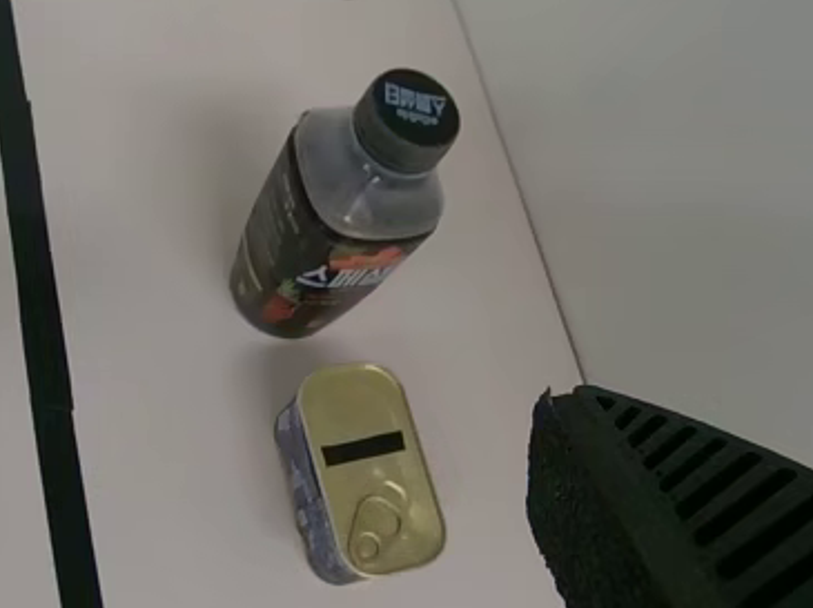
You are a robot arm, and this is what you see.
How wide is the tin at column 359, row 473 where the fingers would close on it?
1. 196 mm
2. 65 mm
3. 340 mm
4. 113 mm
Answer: 2
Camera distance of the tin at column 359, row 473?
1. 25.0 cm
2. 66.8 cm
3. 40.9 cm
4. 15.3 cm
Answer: 3
